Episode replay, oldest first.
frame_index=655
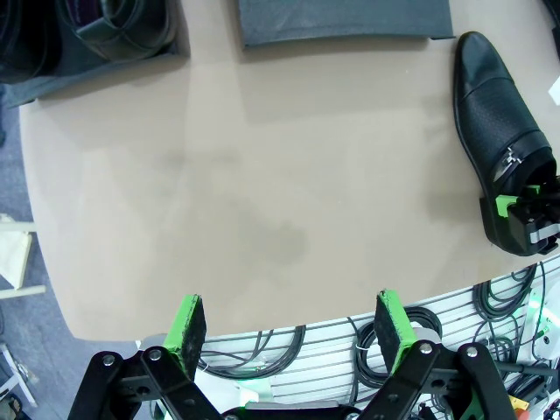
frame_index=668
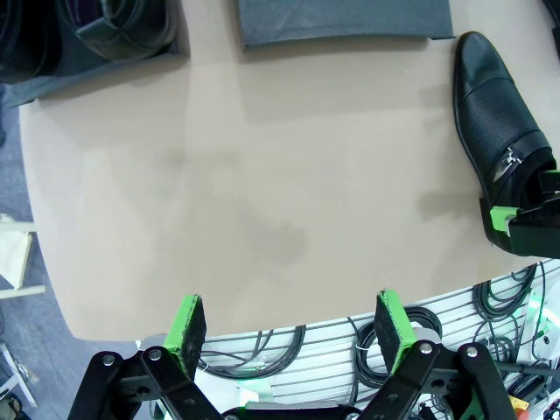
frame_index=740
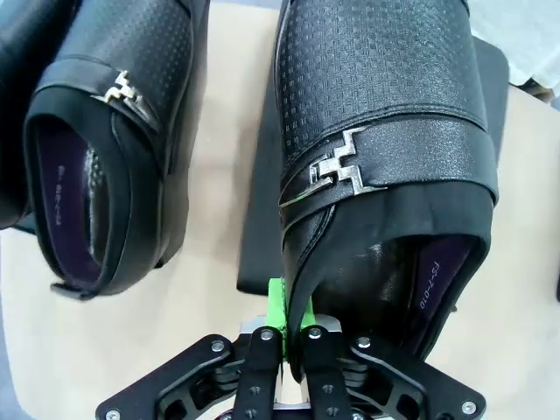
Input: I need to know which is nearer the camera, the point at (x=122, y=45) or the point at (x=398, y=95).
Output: point at (x=398, y=95)
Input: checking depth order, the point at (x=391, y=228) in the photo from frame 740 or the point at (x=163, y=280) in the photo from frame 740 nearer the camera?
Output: point at (x=391, y=228) in the photo from frame 740
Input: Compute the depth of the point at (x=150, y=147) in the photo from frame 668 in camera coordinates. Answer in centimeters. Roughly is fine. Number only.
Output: 33
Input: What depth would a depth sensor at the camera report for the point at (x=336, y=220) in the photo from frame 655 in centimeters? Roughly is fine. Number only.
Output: 34
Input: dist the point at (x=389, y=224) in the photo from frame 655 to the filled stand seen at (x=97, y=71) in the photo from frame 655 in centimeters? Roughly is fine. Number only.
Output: 35
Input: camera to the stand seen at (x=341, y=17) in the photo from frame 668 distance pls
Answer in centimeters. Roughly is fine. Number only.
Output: 25
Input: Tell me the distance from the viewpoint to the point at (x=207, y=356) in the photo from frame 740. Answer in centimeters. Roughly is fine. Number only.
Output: 10
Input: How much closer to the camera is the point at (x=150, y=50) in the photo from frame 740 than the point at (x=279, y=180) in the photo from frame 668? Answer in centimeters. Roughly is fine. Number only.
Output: 17
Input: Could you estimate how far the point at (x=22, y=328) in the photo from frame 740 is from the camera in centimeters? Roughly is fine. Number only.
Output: 29
